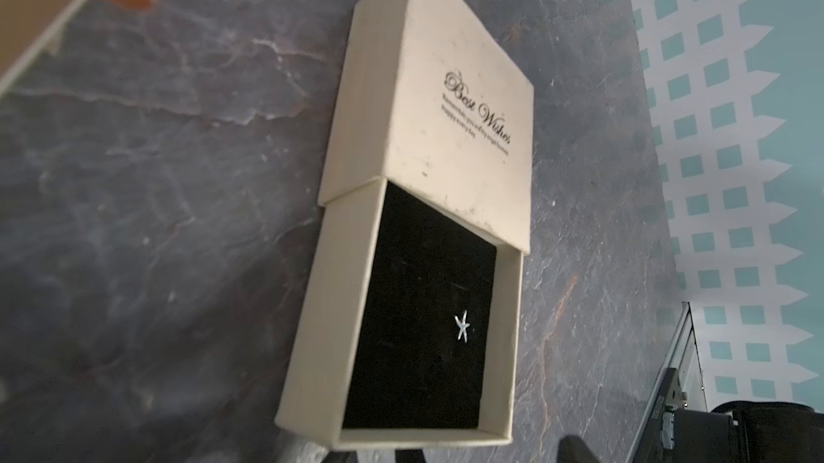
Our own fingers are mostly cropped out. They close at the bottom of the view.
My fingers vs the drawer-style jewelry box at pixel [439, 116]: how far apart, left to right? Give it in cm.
0.5 centimeters to the left
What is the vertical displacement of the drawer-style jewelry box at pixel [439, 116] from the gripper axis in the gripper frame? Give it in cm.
7.4 centimeters up
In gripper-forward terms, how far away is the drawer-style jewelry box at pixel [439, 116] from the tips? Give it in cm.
About 6.6 centimeters
